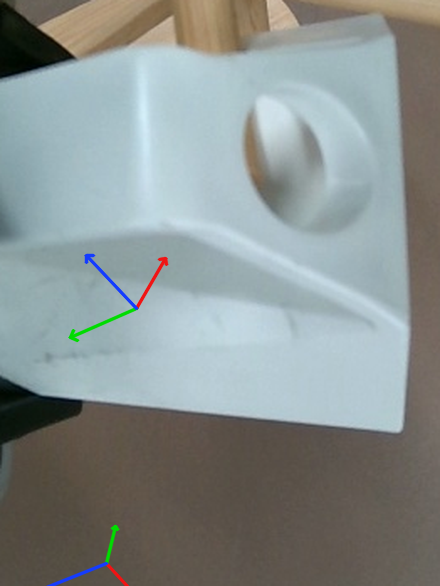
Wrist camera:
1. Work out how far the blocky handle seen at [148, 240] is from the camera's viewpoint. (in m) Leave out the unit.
0.094
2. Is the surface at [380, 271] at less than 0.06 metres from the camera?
nope
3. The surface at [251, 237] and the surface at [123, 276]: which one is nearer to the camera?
surface at [251, 237]
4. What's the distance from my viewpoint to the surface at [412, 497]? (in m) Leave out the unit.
0.382
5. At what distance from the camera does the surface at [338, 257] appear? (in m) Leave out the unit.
0.104
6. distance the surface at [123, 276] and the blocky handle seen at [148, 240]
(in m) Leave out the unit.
0.025
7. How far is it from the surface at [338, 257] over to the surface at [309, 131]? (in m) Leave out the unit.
0.023
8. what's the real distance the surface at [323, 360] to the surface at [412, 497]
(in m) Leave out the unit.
0.301
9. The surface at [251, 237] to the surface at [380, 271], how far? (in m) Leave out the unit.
0.026
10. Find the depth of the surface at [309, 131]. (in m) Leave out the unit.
0.111
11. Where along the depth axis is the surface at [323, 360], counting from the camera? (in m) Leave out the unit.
0.119
